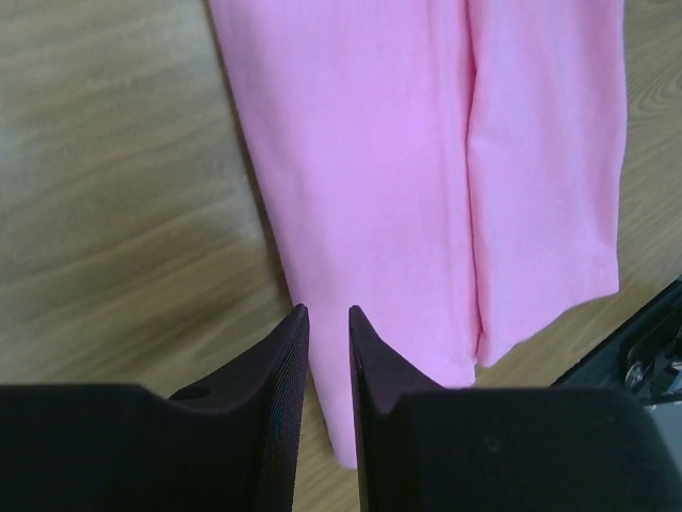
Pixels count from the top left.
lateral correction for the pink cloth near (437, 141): right 2.0in
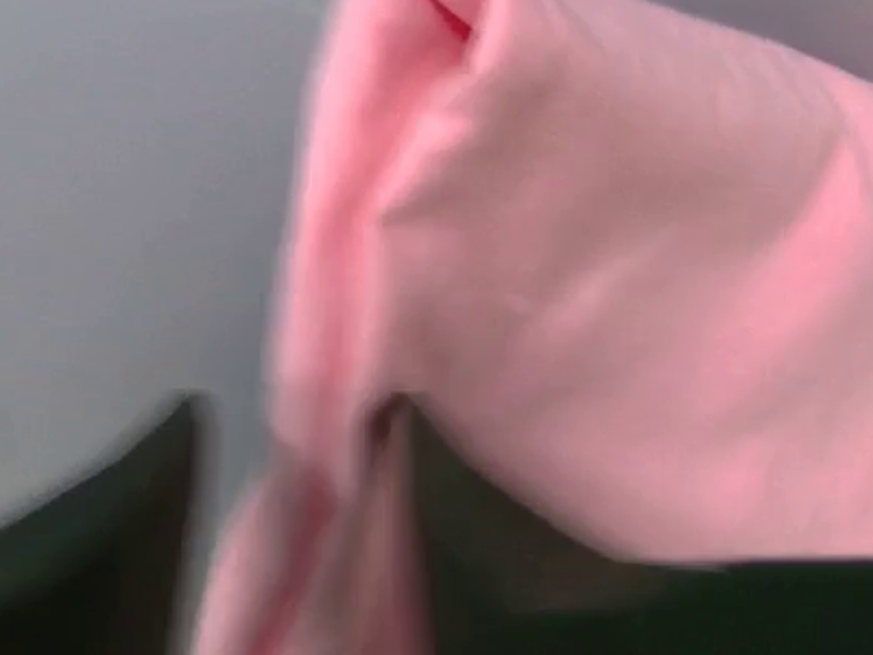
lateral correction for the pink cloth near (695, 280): right 3.5in
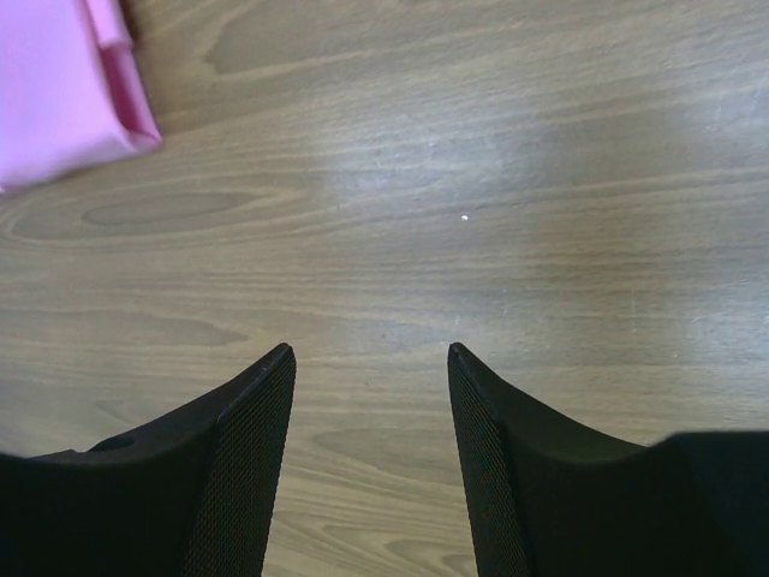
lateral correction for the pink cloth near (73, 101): left 6.3in
